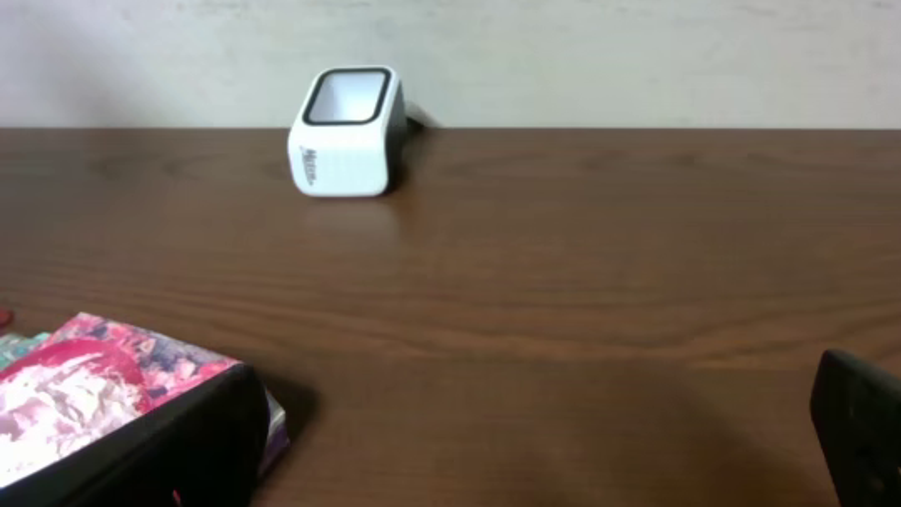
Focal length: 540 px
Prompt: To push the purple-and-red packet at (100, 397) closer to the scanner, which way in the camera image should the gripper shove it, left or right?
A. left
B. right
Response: B. right

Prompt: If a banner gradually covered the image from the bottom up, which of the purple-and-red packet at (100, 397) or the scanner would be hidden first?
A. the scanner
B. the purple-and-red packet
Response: B. the purple-and-red packet

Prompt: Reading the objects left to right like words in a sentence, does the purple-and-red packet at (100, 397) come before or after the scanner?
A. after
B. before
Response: B. before

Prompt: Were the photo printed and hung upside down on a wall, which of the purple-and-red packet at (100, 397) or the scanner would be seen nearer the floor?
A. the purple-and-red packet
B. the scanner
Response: B. the scanner

